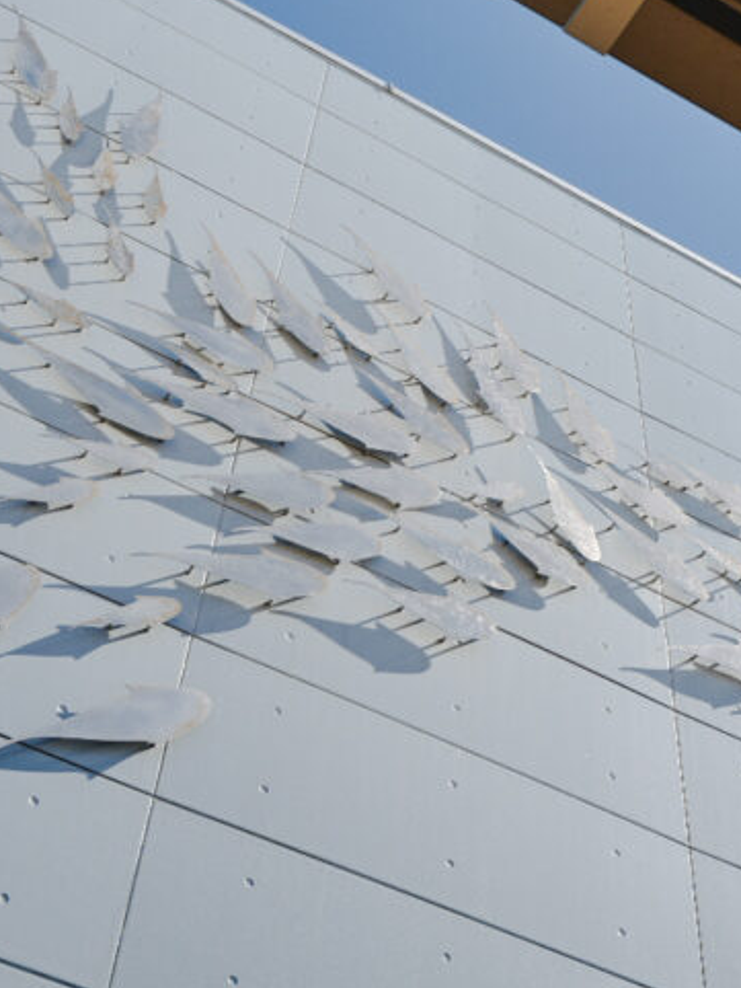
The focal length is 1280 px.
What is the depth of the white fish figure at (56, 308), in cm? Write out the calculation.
Edges: (22, 297), (87, 324)
Actual size ≈ 25.7 cm
Size in the image = √((87 - 22)² + (324 - 297)²) = 70 px
Distance from the camera = focal length · actual size / size in the image = 1280 · 25.7 / 70 = 469.9 cm
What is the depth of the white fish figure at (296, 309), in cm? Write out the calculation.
Edges: (267, 270), (326, 359)
Actual size ≈ 45.2 cm
Size in the image = √((326 - 267)² + (359 - 270)²) = 107 px
Distance from the camera = focal length · actual size / size in the image = 1280 · 45.2 / 107 = 540.7 cm
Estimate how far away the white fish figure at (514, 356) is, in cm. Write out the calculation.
Edges: (492, 329), (539, 392)
Actual size ≈ 37.9 cm
Size in the image = √((539 - 492)² + (392 - 329)²) = 79 px
Distance from the camera = focal length · actual size / size in the image = 1280 · 37.9 / 79 = 614.1 cm
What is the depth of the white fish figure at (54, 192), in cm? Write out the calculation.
Edges: (40, 165), (72, 216)
Actual size ≈ 24.2 cm
Size in the image = √((72 - 40)² + (216 - 165)²) = 60 px
Distance from the camera = focal length · actual size / size in the image = 1280 · 24.2 / 60 = 516.3 cm
